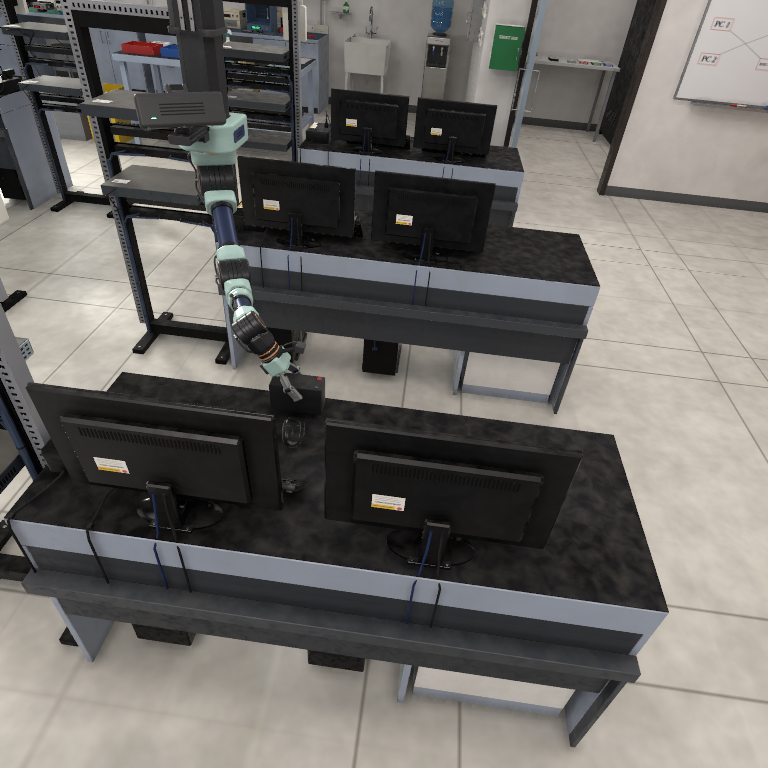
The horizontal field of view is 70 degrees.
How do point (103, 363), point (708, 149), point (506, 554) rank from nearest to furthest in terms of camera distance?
point (506, 554) → point (103, 363) → point (708, 149)

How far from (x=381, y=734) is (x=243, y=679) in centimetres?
45.9

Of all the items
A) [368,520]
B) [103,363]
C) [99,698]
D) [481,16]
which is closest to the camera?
[368,520]

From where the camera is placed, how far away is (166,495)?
118.4 cm

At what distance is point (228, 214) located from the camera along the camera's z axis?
1.73m

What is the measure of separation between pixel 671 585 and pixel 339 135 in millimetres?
3223

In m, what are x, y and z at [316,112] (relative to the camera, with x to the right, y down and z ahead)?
(-0.908, -3.654, 7.334)

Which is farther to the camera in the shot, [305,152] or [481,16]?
[481,16]

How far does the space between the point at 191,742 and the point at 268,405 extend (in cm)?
99.4

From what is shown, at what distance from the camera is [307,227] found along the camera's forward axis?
8.089ft

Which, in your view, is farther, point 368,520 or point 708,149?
point 708,149

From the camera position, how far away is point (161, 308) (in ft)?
10.97

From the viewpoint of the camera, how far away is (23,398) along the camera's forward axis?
1.32 meters

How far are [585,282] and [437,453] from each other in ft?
5.41

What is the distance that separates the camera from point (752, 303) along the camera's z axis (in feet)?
12.93

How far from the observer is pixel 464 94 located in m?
7.55

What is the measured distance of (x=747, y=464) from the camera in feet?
8.64

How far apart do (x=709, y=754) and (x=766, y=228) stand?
509.4cm

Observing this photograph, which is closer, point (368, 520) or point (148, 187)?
point (368, 520)

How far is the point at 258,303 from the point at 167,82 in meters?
6.29

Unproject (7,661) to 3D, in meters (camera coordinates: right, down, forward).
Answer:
(-1.180, 0.869, 1.708)

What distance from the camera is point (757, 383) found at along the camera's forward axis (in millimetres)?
3166

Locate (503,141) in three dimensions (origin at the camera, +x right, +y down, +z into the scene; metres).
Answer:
(1.176, -2.387, 5.364)
